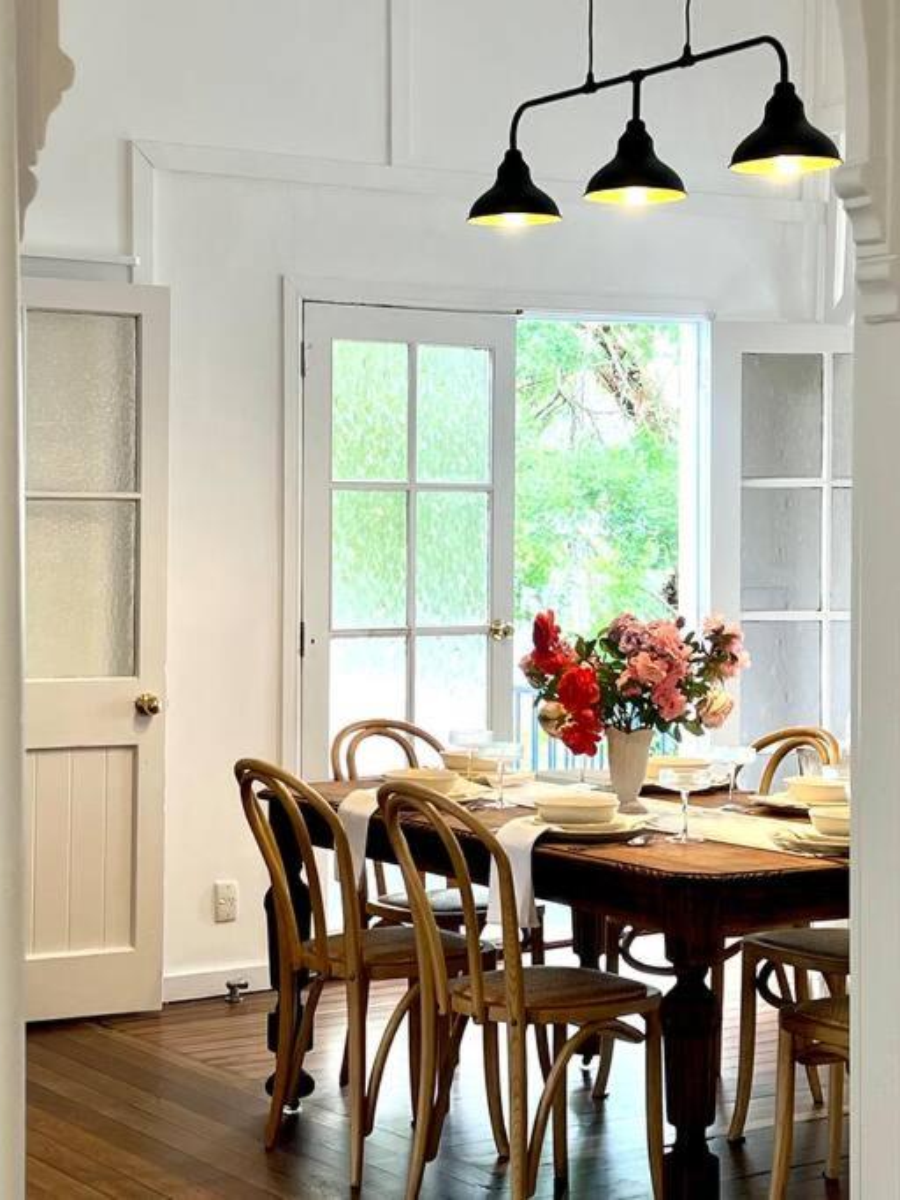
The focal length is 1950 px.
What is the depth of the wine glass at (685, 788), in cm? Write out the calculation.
Opposite edges: (684, 765), (684, 841)
True size ≈ 16.3 cm
Size in the image = 841 − 765 = 76 px
Depth = focal length × true size / size in the image = 1950 × 16.3 / 76 = 418.2 cm
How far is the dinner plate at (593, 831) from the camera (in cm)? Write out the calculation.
Opposite edges: (542, 831), (651, 830)
True size ≈ 23.2 cm
Size in the image = √((651 − 542)² + (831 − 830)²) = 109 px
Depth = focal length × true size / size in the image = 1950 × 23.2 / 109 = 415.0 cm
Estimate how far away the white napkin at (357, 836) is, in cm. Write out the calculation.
Opposite edges: (376, 786), (359, 884)
True size ≈ 22.8 cm
Size in the image = √((376 − 359)² + (884 − 786)²) = 99 px
Depth = focal length × true size / size in the image = 1950 × 22.8 / 99 = 449.1 cm
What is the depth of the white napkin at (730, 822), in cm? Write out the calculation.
Opposite edges: (646, 805), (798, 828)
True size ≈ 34.5 cm
Size in the image = √((798 − 646)² + (828 − 805)²) = 154 px
Depth = focal length × true size / size in the image = 1950 × 34.5 / 154 = 436.9 cm
